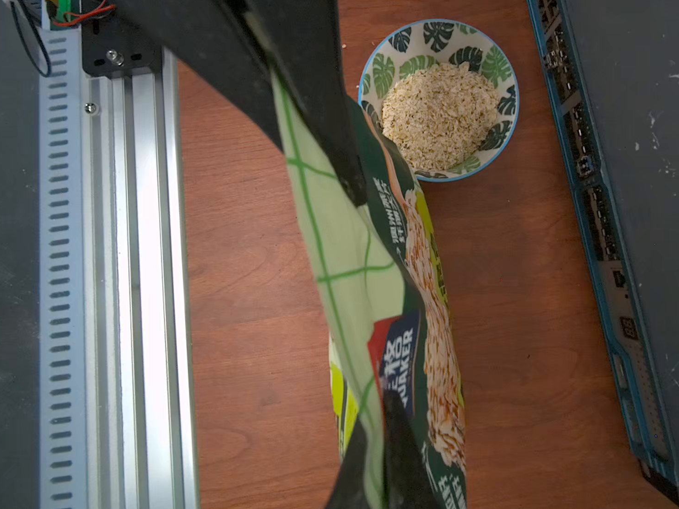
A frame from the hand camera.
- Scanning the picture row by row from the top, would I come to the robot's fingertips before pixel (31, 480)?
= yes
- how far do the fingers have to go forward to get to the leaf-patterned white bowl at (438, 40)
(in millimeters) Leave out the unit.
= 232
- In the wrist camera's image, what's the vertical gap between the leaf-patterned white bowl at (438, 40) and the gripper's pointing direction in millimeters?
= 107 up
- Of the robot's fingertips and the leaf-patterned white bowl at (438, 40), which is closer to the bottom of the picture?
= the robot's fingertips
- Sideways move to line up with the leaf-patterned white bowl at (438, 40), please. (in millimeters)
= 42 to the right
